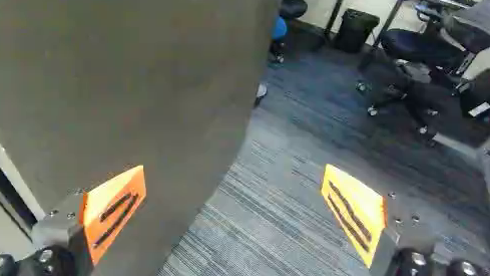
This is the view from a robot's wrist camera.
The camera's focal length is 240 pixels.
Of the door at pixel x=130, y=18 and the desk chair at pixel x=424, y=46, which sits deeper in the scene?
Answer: The desk chair.
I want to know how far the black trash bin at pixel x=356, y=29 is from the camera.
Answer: 262.3 cm.
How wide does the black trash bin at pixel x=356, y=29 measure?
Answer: 32.6 cm.
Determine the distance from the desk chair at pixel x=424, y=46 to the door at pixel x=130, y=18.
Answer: 198.6 cm.
